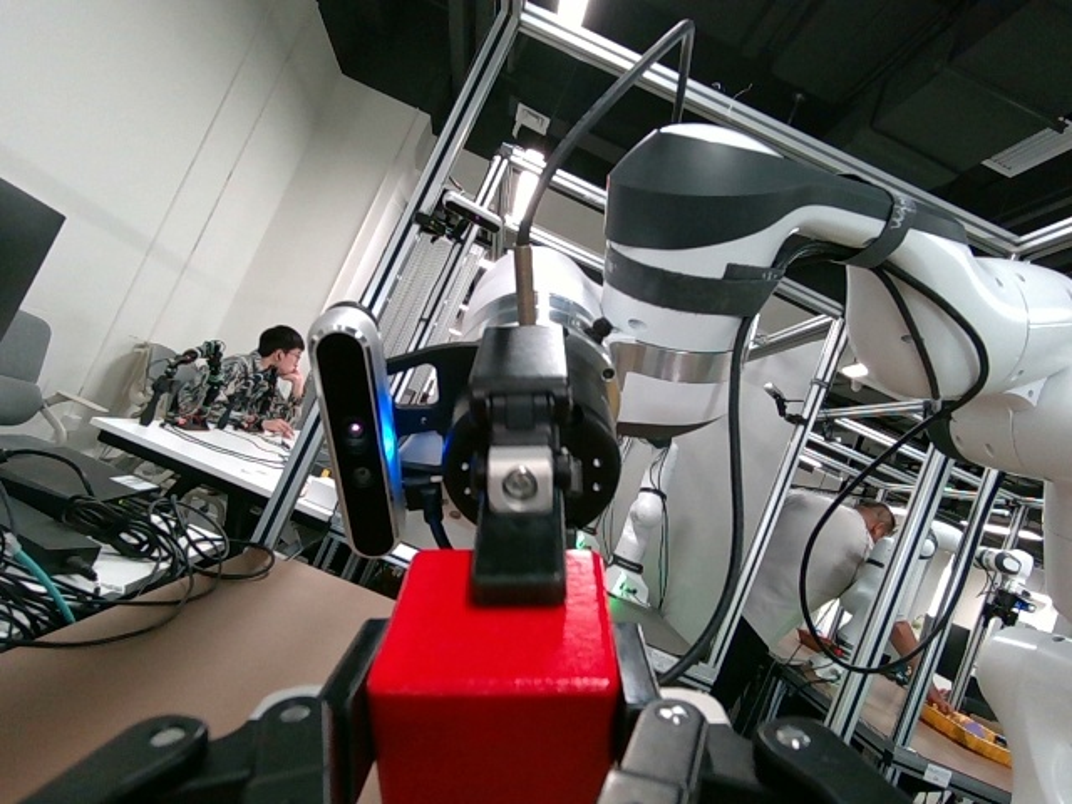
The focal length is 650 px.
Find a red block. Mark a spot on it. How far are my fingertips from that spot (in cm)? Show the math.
Where the fingertips would meet: at (500, 654), depth ≈ 16.4 cm
Red block: at (493, 699), depth ≈ 11.8 cm
Forward = object depth − fingertip depth = 11.8 − 16.4 = -4.6 cm
Right of the fingertips ≈ 0.2 cm
Down from the fingertips ≈ -0.9 cm
Straight-line distance = √(forward² + right² + down²) = √((-4.6)² + 0.2² + (-0.9)²) = 4.7 cm
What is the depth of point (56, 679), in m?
0.58
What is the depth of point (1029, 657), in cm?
69.9
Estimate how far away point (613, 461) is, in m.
0.24
